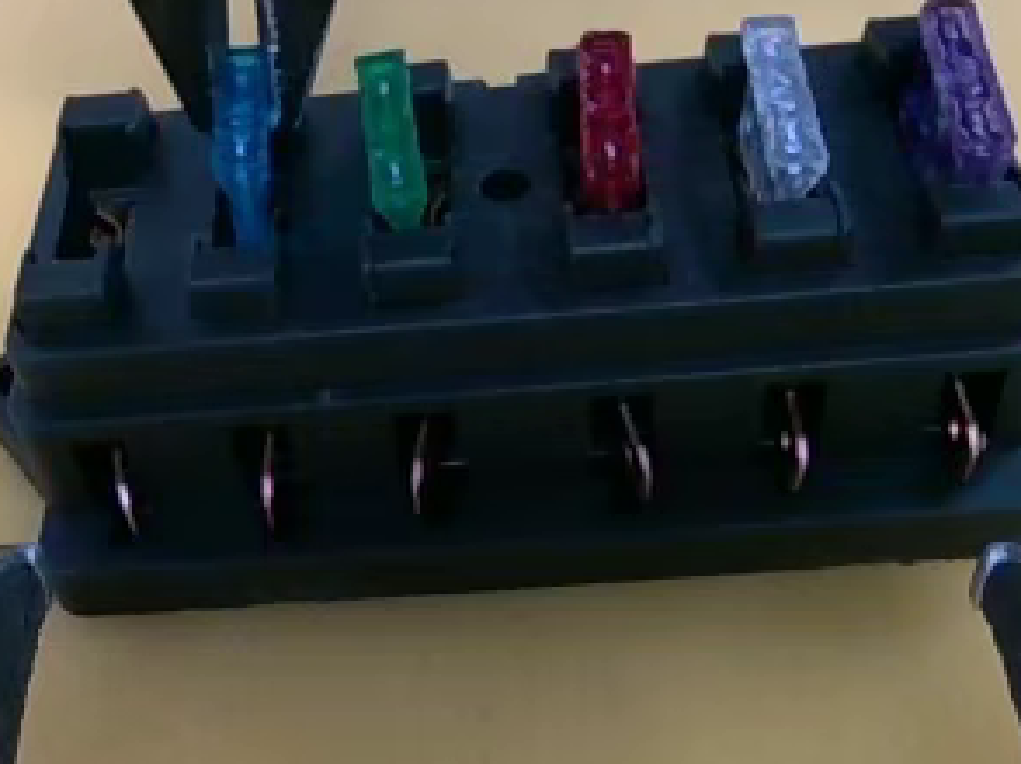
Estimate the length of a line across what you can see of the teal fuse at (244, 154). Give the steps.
True span ~ 1.9 cm
Edges: (244, 46), (244, 248)
Span in the image = 248 - 46 = 202 px
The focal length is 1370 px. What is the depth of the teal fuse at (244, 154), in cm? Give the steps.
Distance from the camera = focal length * true span / span in the image = 1370 * 1.9 / 202 = 12.9 cm
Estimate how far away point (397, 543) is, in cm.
12.9
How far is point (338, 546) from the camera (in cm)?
12.9
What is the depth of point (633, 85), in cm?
12.4
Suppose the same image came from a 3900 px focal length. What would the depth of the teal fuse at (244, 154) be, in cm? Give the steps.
Distance from the camera = focal length * true span / span in the image = 3900 * 1.9 / 202 = 36.7 cm
